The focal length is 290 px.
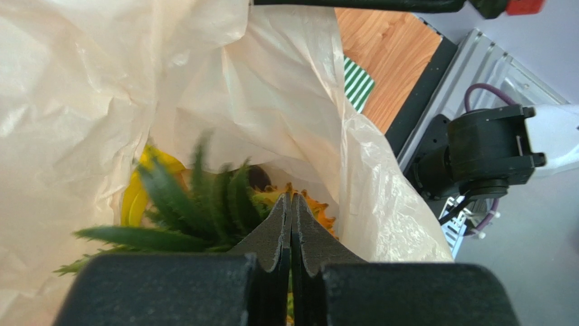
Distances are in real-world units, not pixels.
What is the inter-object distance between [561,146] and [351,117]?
25.3 centimetres

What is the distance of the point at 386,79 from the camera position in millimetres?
438

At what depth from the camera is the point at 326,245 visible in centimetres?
8.5

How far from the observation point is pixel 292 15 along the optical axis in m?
0.106

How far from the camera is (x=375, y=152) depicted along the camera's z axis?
0.381 ft

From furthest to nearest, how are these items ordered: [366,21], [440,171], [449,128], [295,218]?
[366,21], [440,171], [449,128], [295,218]

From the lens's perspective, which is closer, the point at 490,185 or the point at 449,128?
the point at 490,185

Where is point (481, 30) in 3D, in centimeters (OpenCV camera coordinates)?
(33.9, -24.4, 52.3)

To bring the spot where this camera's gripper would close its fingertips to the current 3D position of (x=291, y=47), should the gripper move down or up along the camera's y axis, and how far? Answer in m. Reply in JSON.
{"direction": "up", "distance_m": 0.064}

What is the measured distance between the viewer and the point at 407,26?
0.478 metres

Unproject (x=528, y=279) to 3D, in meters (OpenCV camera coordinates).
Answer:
(0.331, 0.160, 0.409)

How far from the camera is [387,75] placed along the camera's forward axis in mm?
440

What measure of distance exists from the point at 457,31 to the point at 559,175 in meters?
0.295

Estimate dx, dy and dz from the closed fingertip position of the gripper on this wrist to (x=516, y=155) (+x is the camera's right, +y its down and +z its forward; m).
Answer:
(0.208, -0.029, 0.121)

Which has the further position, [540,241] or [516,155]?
[540,241]

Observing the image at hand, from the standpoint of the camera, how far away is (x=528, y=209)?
441mm

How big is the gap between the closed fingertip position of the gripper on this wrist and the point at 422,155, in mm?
316

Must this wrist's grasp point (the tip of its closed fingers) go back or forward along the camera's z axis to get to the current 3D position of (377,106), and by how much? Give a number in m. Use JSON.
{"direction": "forward", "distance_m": 0.271}

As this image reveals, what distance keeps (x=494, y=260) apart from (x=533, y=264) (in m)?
0.069

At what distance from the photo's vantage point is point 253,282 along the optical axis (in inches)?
1.36

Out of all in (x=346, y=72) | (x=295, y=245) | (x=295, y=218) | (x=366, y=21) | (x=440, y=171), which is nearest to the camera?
(x=295, y=245)

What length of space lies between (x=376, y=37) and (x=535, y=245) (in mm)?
391

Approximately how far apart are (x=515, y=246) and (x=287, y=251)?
47.4cm

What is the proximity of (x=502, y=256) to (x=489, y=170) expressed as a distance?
0.695 feet

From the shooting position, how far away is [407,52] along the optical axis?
0.463 metres

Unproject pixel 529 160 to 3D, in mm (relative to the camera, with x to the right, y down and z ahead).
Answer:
(211, -4, 260)

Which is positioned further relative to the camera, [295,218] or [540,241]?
[540,241]
